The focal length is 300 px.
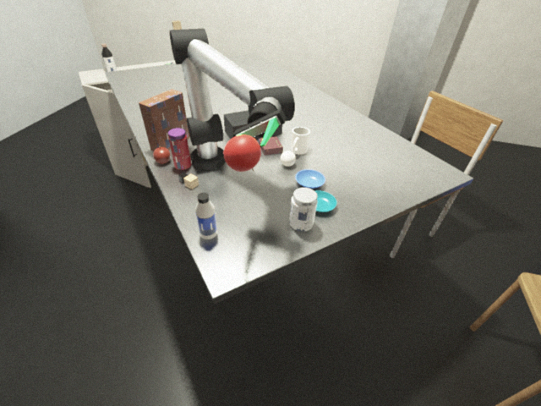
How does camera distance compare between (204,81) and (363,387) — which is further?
(363,387)

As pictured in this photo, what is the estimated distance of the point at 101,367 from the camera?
136.1 centimetres

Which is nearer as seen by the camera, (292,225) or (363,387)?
(292,225)

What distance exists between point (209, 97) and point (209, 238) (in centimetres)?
48.8

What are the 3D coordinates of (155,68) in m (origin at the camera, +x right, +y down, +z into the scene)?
(-0.732, -0.861, 1.919)

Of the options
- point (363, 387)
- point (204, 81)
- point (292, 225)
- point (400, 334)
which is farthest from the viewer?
point (400, 334)

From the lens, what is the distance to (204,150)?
107.6 cm

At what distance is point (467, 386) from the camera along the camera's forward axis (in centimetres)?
135.5

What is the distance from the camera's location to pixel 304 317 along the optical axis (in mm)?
1576

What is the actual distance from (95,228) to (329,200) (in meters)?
1.689

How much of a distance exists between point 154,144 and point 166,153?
99 millimetres

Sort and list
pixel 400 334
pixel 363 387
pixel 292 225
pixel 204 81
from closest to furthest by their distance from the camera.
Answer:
1. pixel 292 225
2. pixel 204 81
3. pixel 363 387
4. pixel 400 334

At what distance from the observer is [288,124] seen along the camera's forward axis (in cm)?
140.1

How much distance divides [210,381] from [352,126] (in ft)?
4.346

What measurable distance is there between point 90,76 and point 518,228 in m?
3.184

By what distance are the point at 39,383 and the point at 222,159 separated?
1270 mm

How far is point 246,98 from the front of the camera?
856mm

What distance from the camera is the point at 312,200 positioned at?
820mm

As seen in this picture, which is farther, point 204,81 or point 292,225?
point 204,81

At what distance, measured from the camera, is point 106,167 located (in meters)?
2.503

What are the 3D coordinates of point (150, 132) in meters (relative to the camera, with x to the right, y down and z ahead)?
(-0.448, -0.264, 1.124)

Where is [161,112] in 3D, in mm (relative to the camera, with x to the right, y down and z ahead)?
(-399, -328, 1095)

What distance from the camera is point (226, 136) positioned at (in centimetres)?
129.8
